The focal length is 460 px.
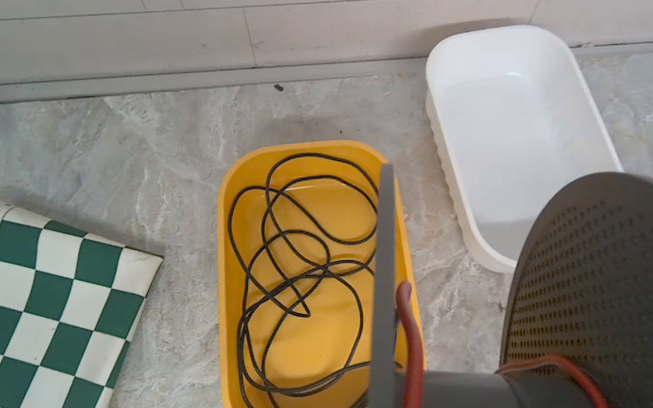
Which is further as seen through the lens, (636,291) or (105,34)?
(105,34)

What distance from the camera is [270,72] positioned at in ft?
1.812

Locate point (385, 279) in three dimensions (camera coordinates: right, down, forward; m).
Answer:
(0.012, 0.014, 0.089)

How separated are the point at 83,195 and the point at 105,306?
4.82 inches

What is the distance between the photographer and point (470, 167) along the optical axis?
0.498m

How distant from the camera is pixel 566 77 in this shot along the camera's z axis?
1.583ft

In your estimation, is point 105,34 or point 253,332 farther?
point 105,34

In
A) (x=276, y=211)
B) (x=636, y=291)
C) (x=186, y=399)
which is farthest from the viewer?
(x=276, y=211)

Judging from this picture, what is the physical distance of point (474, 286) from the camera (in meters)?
0.456

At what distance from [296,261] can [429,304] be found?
0.138 m

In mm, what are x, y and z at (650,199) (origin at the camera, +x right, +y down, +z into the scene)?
(75, -1, 100)

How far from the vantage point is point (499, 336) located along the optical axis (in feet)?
1.434

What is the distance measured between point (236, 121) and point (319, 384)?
0.279 metres

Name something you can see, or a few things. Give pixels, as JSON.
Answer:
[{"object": "thin black cable", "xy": [301, 267]}]

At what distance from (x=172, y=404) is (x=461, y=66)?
1.427 ft

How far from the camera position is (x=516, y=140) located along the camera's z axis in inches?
20.02

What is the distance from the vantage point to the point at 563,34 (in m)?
0.566

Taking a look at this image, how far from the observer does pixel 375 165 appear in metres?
0.448
